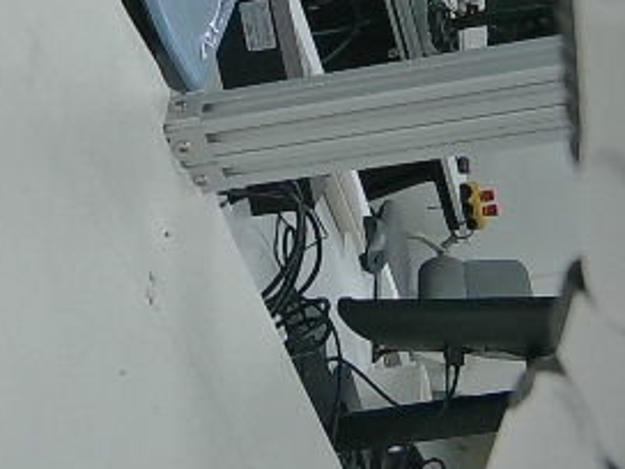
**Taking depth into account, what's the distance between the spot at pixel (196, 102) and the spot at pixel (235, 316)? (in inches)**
6.9in.

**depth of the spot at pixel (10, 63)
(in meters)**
0.493m.

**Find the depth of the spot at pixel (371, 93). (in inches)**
25.6in.

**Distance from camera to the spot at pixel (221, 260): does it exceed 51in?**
No.

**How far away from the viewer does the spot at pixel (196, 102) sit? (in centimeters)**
68.1cm.

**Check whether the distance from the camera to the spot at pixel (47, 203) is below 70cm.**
Yes.

